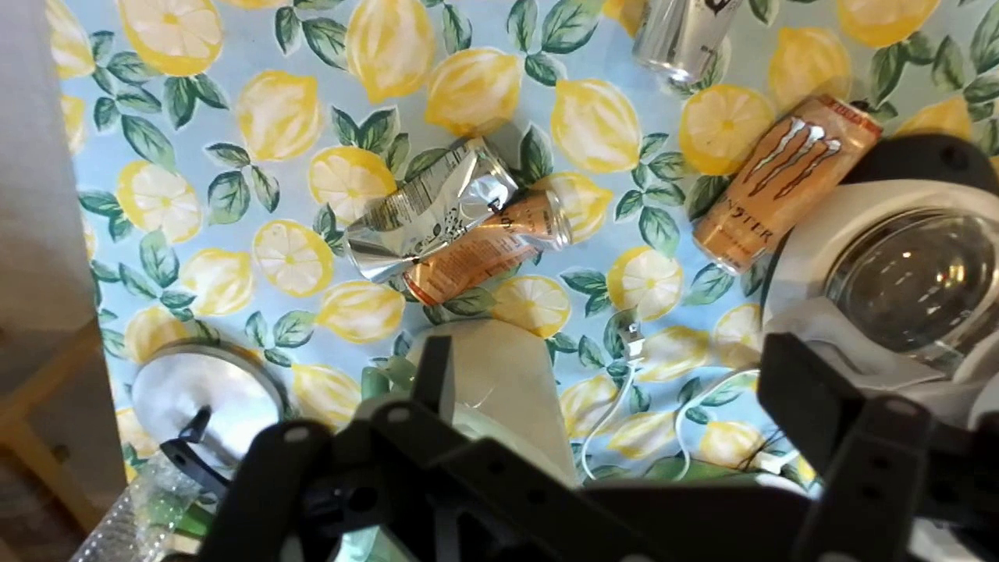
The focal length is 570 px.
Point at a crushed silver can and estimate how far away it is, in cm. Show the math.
Pixel: (463, 190)
Endpoints: (357, 266), (501, 159)
Size in pixels = √((501 − 357)² + (266 − 159)²) = 179 px
Physical size ≈ 14.6 cm
Depth = focal length × physical size ÷ size in pixels = 570 × 14.6 ÷ 179 = 46.5 cm
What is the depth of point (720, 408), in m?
0.618
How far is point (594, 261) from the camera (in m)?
0.541
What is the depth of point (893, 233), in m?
0.448
